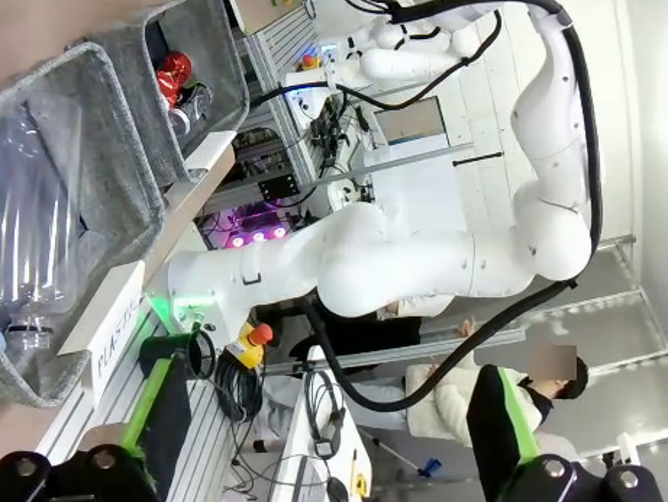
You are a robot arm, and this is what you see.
- the spot at pixel (251, 406) depth from viewpoint (centimetres): 108.6
- the spot at pixel (163, 343) depth from viewpoint (centimetres): 83.4
- the spot at pixel (110, 126) depth from viewpoint (centimetres): 50.3
- the spot at pixel (264, 44) depth from viewpoint (centimetres): 179.8
- the spot at pixel (244, 21) depth from viewpoint (centimetres): 166.3
- the spot at pixel (435, 498) depth from viewpoint (centimetres): 264.8
